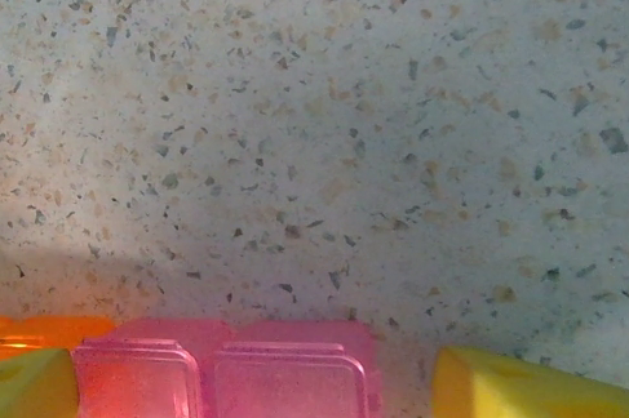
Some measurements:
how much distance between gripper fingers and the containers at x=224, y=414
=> 1.0 cm.
